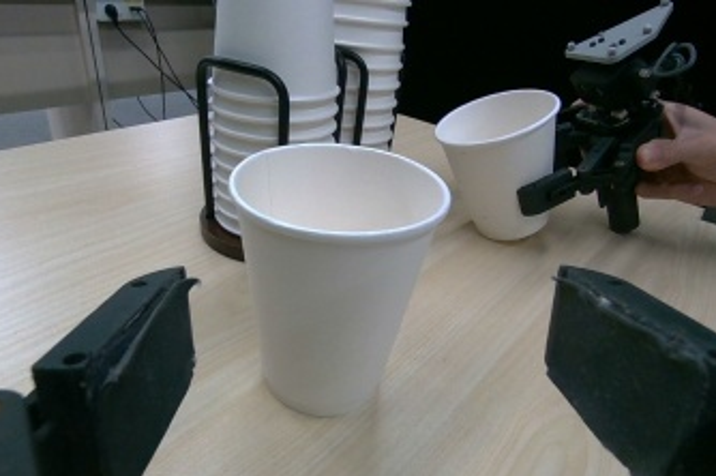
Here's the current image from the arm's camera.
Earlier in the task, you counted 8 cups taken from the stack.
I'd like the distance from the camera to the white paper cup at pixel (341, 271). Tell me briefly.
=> Its depth is about 16 cm.
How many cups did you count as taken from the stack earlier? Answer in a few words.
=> 8 cups
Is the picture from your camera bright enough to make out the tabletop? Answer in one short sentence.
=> Yes, the tabletop is well lit and easy to make out.
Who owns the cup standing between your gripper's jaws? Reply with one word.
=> Unknown
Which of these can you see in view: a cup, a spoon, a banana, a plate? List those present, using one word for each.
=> Cup
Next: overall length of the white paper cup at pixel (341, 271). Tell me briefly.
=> around 12 cm
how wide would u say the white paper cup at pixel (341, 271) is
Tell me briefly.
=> Around 7 cm across.
